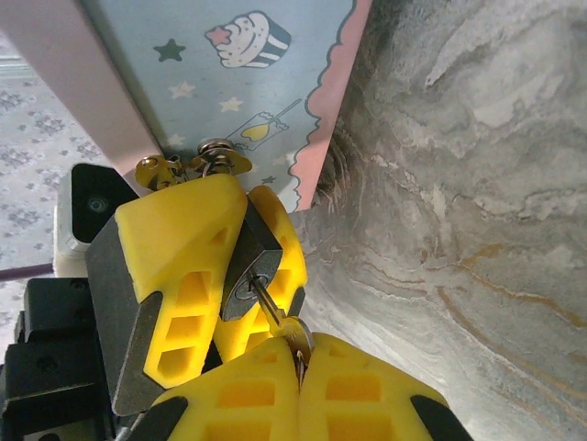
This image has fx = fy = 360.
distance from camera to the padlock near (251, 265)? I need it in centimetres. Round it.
The padlock near (251, 265) sits about 10 centimetres away.
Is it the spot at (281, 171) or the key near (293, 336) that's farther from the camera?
I'd go with the spot at (281, 171).
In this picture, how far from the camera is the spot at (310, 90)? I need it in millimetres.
About 105 millimetres from the camera.
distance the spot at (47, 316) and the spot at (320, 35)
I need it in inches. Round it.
Close to 5 inches.
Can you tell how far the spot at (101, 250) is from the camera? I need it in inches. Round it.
That's 5 inches.
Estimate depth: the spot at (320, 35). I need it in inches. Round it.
Its depth is about 3 inches.
